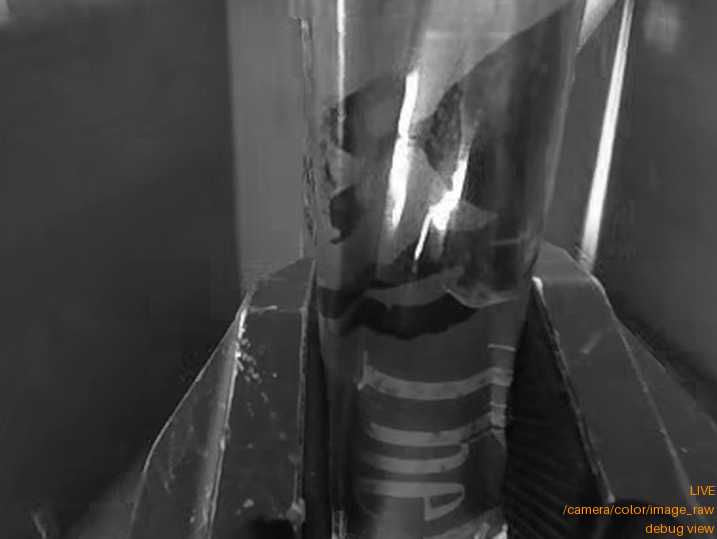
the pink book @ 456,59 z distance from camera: 0.059 m.
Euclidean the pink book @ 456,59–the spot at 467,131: 0.006 m.
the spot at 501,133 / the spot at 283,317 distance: 0.029 m.
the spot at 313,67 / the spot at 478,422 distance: 0.038 m.
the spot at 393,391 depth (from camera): 0.071 m.
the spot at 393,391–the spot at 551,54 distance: 0.033 m.
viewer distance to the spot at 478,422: 0.074 m.
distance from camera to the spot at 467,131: 0.061 m.
